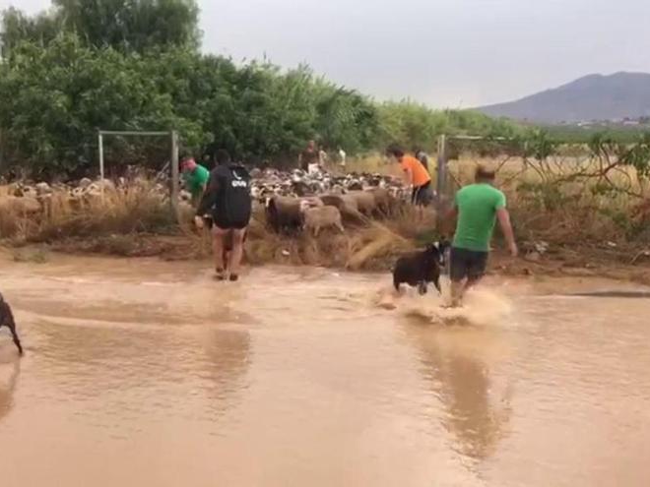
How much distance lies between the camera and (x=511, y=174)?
48.7 ft

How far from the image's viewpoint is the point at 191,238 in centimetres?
1462

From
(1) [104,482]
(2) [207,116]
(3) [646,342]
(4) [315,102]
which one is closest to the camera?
(1) [104,482]

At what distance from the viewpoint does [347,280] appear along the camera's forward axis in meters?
12.8

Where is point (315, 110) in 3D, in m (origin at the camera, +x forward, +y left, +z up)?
(26.77, 0.25, 3.58)

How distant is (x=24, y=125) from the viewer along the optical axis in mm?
18390

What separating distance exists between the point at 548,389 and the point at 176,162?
865 cm

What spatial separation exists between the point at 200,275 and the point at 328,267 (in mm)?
1824

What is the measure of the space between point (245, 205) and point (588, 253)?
4.99 meters

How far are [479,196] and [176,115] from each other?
1128cm

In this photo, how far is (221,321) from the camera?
1012 centimetres

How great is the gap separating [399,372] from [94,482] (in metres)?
3.28

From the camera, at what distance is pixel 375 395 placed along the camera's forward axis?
746 cm

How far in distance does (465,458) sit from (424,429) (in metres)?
0.59

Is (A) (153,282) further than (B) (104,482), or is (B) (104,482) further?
(A) (153,282)

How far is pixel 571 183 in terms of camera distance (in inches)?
571

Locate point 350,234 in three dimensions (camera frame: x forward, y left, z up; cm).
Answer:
(1442, -36, 13)

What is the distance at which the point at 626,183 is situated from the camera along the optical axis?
14.4 metres

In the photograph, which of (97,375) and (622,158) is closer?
(97,375)

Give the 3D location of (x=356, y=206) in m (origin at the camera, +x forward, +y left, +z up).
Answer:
(15.09, -0.47, 0.57)

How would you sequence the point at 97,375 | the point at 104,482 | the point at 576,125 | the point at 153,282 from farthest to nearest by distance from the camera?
the point at 576,125, the point at 153,282, the point at 97,375, the point at 104,482

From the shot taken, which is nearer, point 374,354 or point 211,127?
point 374,354

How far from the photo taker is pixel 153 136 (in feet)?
56.1
